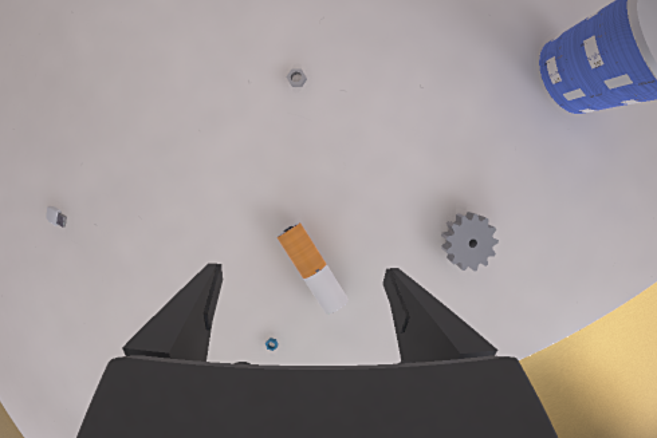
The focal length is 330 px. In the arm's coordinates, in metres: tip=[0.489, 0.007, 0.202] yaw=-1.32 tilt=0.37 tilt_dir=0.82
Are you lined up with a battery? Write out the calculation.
Battery: pixel (313, 268)
Where the gripper would land: (327, 226)
Offset right in the image ≈ -0.007 m
Offset up in the image ≈ -0.028 m
Image right, in the arm's axes = (cos(yaw), sin(yaw)) = (cos(-1.32), sin(-1.32)) = (0.248, -0.969)
Image up, in the arm's axes = (-sin(yaw), cos(yaw)) = (0.969, 0.248)
Move = offset right × image right + offset up × image up = -0.007 × (0.248, -0.969) + (-0.028) × (0.969, 0.248) = (-0.029, 0.000) m
New position = tip + move = (0.489, 0.007) + (-0.029, 0.000) = (0.460, 0.007) m
Distance to move = √((-0.029)² + 0.000²) = 0.029 m
Lined up (within 0.02 m)? 0.029 ≥ 0.02, so no
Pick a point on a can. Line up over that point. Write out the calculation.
Can: pixel (589, 71)
Where the gripper would land: (327, 226)
Offset right in the image ≈ 0.174 m
Offset up in the image ≈ 0.131 m
Image right, in the arm's axes = (cos(yaw), sin(yaw)) = (cos(-1.32), sin(-1.32)) = (0.248, -0.969)
Image up, in the arm's axes = (-sin(yaw), cos(yaw)) = (0.969, 0.248)
Move = offset right × image right + offset up × image up = 0.174 × (0.248, -0.969) + 0.131 × (0.969, 0.248) = (0.170, -0.136) m
New position = tip + move = (0.489, 0.007) + (0.170, -0.136) = (0.659, -0.129) m
Distance to move = √(0.170² + (-0.136)²) = 0.218 m
Already lined up (within 0.02 m)? 0.218 ≥ 0.02, so no
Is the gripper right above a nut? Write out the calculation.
Nut: pixel (274, 342)
Where the gripper would land: (327, 226)
Offset right in the image ≈ -0.037 m
Offset up in the image ≈ -0.102 m
Image right, in the arm's axes = (cos(yaw), sin(yaw)) = (cos(-1.32), sin(-1.32)) = (0.248, -0.969)
Image up, in the arm's axes = (-sin(yaw), cos(yaw)) = (0.969, 0.248)
Move = offset right × image right + offset up × image up = -0.037 × (0.248, -0.969) + (-0.102) × (0.969, 0.248) = (-0.108, 0.011) m
New position = tip + move = (0.489, 0.007) + (-0.108, 0.011) = (0.381, 0.018) m
Distance to move = √((-0.108)² + 0.011²) = 0.109 m
Lined up (within 0.02 m)? 0.109 ≥ 0.02, so no
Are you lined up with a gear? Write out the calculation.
Gear: pixel (461, 239)
Where the gripper would land: (327, 226)
Offset right in the image ≈ 0.101 m
Offset up in the image ≈ 0.002 m
Image right, in the arm's axes = (cos(yaw), sin(yaw)) = (cos(-1.32), sin(-1.32)) = (0.248, -0.969)
Image up, in the arm's axes = (-sin(yaw), cos(yaw)) = (0.969, 0.248)
Move = offset right × image right + offset up × image up = 0.101 × (0.248, -0.969) + 0.002 × (0.969, 0.248) = (0.027, -0.097) m
New position = tip + move = (0.489, 0.007) + (0.027, -0.097) = (0.516, -0.090) m
Distance to move = √(0.027² + (-0.097)²) = 0.101 m
Lined up (within 0.02 m)? 0.101 ≥ 0.02, so no
